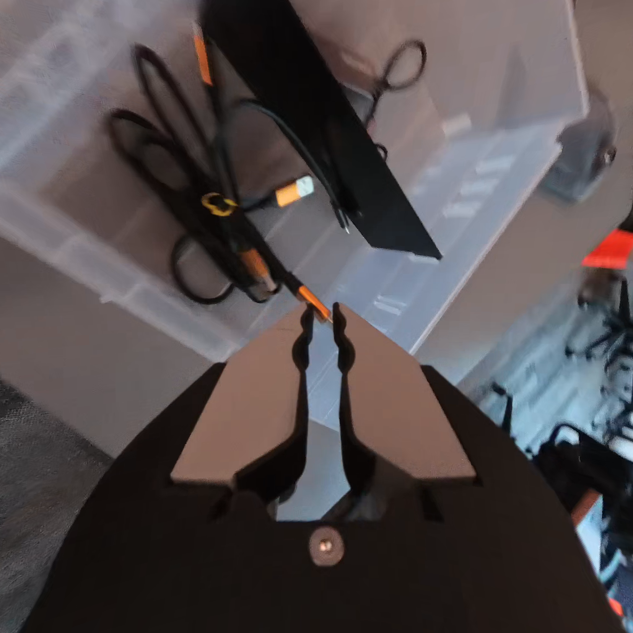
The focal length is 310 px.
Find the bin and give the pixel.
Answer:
(57, 213)

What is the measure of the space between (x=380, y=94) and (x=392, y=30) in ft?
0.167

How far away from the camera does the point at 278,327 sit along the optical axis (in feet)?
0.372

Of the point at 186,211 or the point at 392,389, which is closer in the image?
the point at 392,389

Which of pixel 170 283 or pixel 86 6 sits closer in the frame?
pixel 86 6

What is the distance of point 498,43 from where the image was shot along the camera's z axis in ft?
0.727

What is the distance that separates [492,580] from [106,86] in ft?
0.822

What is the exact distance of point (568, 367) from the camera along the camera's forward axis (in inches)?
90.52

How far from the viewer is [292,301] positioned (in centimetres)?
25.9

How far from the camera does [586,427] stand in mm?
2805

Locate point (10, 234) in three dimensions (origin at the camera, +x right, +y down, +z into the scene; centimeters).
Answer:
(-13.1, -3.4, 13.8)

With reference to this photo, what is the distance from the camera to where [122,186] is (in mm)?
191

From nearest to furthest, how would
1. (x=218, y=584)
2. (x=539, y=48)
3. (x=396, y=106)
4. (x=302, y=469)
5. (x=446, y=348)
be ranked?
(x=218, y=584) → (x=302, y=469) → (x=539, y=48) → (x=396, y=106) → (x=446, y=348)

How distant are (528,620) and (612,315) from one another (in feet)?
9.630

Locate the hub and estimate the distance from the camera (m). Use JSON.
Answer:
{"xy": [315, 126], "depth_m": 0.195}

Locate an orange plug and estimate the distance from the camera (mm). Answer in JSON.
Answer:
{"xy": [295, 194], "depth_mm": 226}

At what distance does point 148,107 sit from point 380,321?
0.634 feet

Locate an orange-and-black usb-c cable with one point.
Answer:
(309,299)

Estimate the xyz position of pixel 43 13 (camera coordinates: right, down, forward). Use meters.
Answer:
(-0.084, -0.093, 0.103)

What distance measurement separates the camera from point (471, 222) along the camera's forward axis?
0.733ft

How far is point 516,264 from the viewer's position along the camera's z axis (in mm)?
396
